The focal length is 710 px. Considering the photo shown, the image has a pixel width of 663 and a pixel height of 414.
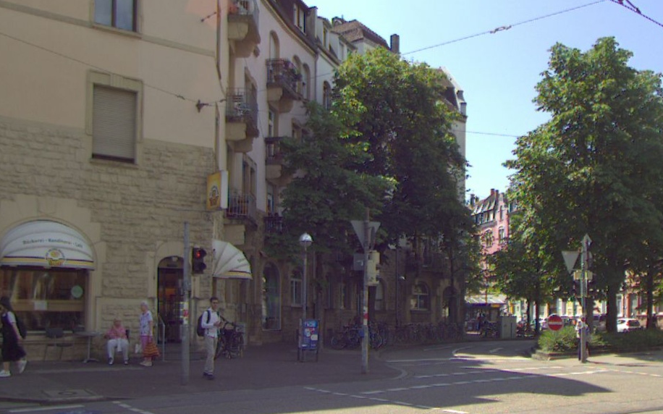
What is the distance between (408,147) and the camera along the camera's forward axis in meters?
36.6

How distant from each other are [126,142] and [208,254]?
3812mm

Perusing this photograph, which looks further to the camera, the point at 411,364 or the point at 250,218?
the point at 250,218

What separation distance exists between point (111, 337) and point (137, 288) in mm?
1829

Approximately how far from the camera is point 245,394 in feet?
42.3

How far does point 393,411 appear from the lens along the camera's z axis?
10.3 meters

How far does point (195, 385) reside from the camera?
564 inches

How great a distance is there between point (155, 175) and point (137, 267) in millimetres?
2508

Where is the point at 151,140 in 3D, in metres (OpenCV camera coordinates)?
(-4.99, -1.75, 20.23)

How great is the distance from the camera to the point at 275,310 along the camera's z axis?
3423cm

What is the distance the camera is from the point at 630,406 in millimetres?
10935

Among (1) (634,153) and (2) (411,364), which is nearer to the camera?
(2) (411,364)

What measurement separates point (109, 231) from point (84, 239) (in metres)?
0.80

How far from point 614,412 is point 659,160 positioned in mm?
23924

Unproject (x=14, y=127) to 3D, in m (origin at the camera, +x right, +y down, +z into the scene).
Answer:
(-7.87, -1.85, 18.23)

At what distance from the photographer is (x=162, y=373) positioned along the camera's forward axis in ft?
50.1

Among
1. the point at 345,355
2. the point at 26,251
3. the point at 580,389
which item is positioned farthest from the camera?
the point at 345,355

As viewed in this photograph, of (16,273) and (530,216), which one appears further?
(530,216)

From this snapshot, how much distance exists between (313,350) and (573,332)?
32.0 feet

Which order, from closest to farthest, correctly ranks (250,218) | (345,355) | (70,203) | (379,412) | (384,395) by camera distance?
(379,412)
(384,395)
(70,203)
(345,355)
(250,218)

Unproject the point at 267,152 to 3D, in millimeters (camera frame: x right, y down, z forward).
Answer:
(-2916, -2345, 32973)

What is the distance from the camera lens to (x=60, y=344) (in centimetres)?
1815

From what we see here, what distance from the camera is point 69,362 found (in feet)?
54.1
